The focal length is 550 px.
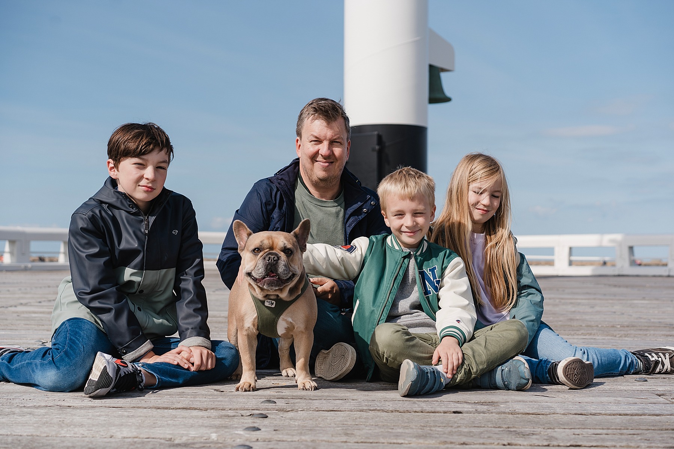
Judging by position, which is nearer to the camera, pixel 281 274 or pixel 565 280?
pixel 281 274

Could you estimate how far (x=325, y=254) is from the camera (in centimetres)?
316

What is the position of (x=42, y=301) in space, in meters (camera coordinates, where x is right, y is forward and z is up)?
(-3.68, 6.93, -0.96)

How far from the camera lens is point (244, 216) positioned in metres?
3.47

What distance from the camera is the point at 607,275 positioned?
49.1 feet

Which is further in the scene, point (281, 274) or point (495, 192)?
point (495, 192)

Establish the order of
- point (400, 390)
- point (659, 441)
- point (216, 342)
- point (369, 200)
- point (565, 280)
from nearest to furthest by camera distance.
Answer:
point (659, 441), point (400, 390), point (216, 342), point (369, 200), point (565, 280)

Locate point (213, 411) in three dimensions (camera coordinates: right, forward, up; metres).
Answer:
(-0.51, 2.29, -0.77)

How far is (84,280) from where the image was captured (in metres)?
2.86

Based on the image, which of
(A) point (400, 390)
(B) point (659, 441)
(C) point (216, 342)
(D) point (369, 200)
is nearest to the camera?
(B) point (659, 441)

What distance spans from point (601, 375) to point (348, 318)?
4.99 ft

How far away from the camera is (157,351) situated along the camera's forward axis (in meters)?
3.06

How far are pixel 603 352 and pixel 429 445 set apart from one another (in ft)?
6.21

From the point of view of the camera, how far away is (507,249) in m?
3.39

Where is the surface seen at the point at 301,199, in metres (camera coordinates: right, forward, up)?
(-0.24, 3.65, 0.16)

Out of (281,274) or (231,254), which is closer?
(281,274)

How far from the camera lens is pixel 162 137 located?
122 inches

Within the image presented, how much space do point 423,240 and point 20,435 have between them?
7.04ft

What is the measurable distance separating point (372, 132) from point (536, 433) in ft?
20.9

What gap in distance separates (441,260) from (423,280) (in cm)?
15

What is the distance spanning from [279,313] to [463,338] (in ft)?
3.16

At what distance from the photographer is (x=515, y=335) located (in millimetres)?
2932

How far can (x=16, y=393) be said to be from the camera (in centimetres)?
263
